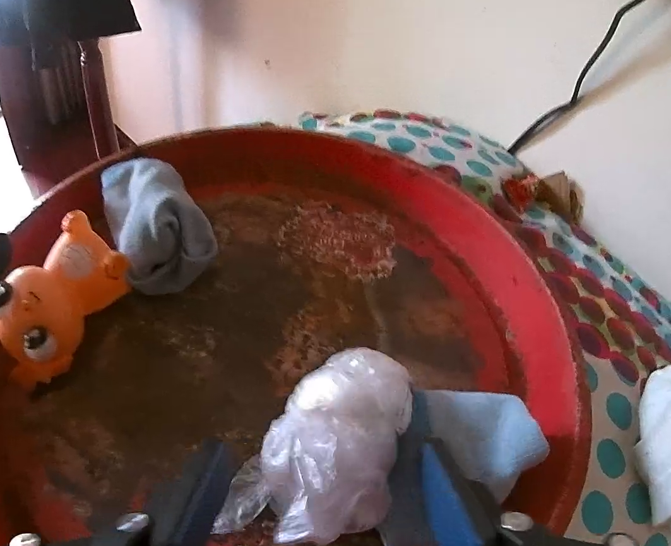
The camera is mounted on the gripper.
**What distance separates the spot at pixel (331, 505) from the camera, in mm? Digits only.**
92

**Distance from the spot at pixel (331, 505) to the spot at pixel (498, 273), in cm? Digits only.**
18

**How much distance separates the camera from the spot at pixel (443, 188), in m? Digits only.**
0.25

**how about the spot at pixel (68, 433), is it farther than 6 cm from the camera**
yes

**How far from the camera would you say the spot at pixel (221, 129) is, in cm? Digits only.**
27

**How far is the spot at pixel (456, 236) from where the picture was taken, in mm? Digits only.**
251

